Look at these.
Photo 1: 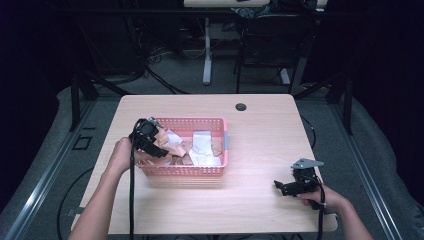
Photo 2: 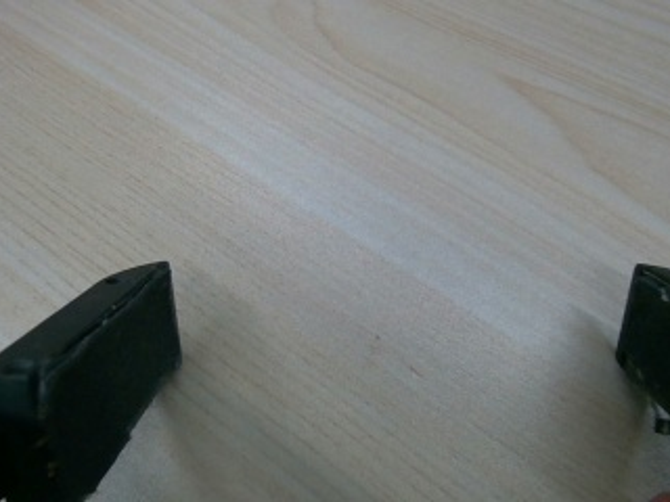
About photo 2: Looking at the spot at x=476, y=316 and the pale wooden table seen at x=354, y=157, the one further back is the pale wooden table seen at x=354, y=157.
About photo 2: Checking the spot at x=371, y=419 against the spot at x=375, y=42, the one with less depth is the spot at x=371, y=419.
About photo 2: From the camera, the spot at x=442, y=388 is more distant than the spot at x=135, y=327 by 2.2 cm.
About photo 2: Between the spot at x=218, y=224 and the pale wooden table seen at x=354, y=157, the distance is 4.0 cm.
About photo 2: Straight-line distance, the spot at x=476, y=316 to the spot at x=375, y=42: 9.3 cm.
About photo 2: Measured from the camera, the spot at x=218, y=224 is 11.6 cm away.
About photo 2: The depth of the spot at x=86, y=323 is 6.5 cm.
